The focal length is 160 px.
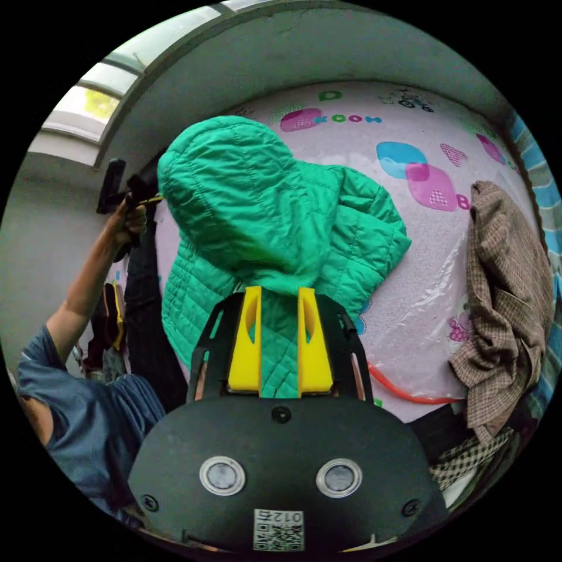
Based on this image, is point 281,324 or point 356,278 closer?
point 356,278

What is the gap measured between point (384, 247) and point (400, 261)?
2.24 inches

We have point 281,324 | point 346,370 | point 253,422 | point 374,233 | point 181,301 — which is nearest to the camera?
point 253,422

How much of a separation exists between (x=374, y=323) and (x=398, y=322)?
4.0cm

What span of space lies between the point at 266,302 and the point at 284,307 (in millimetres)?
32

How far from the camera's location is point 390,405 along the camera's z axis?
20.7 cm

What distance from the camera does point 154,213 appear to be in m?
0.506

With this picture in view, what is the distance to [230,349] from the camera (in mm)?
72

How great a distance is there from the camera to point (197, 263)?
0.337m

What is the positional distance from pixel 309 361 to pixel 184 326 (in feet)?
1.227

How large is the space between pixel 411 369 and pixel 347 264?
0.207m

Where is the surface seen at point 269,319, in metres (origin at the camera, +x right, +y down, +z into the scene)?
(-0.016, 0.055, 0.269)

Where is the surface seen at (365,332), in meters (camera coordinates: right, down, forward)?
(0.135, 0.073, 0.233)

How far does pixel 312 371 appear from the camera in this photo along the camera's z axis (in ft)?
0.208

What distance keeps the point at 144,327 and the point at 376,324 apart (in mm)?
549

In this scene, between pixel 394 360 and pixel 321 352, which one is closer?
pixel 321 352

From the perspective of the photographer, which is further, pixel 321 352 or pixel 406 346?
pixel 406 346

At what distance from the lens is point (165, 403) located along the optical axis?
0.270 meters

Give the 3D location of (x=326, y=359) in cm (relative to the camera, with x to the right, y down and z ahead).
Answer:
(2.2, 3.3, 6.8)

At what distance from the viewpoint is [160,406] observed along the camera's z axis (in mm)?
251

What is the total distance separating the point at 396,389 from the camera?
0.195 metres

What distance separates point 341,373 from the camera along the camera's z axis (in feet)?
0.203

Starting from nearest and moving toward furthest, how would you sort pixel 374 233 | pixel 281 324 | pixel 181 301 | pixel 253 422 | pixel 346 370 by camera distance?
1. pixel 253 422
2. pixel 346 370
3. pixel 374 233
4. pixel 281 324
5. pixel 181 301
